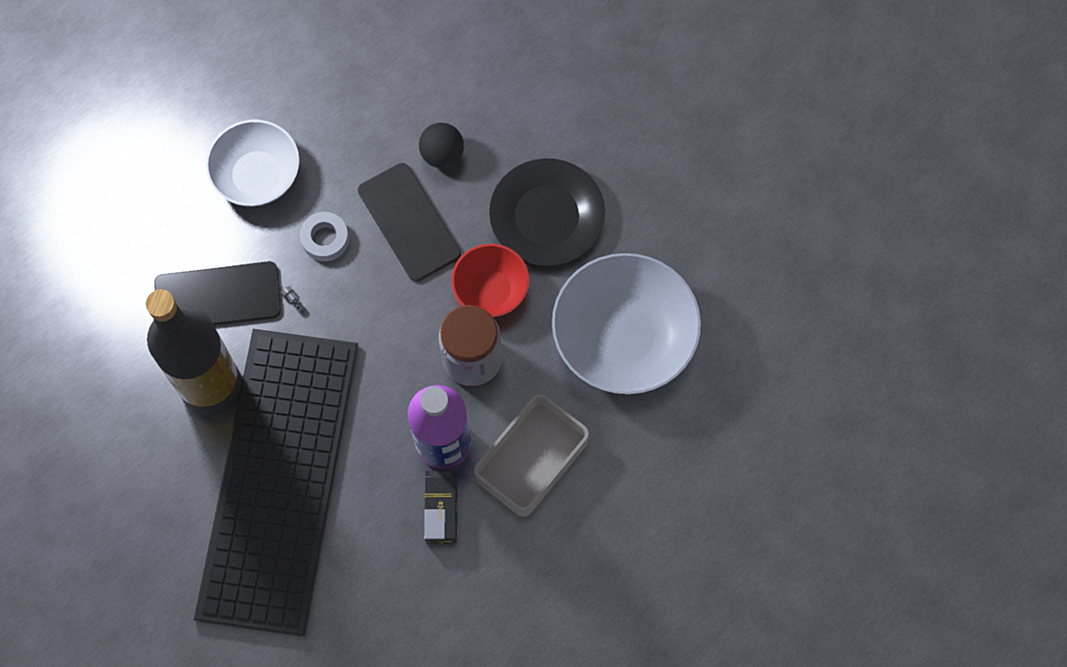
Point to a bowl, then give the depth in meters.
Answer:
(490, 278), 2.187 meters

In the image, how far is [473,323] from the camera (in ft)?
6.768

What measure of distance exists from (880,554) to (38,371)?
3.386 ft

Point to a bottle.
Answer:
(439,426)

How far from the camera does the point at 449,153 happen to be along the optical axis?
2195mm

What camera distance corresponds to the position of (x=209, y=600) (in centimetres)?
205.1

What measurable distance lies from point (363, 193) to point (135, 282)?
301 millimetres

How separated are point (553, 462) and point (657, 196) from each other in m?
0.367

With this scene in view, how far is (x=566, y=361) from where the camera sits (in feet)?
6.913

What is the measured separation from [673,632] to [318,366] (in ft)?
1.729

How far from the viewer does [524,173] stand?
2221 millimetres

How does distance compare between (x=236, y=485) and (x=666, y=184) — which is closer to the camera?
(x=236, y=485)

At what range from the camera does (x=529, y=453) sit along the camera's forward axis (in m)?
2.117

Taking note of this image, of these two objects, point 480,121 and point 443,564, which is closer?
point 443,564

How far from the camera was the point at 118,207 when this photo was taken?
222.6cm

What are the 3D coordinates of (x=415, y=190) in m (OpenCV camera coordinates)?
(-0.147, -0.179, 2.221)

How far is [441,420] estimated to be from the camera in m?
1.976

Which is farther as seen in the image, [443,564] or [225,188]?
[225,188]

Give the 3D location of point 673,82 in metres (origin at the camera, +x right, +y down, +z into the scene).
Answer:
(0.180, -0.320, 2.274)
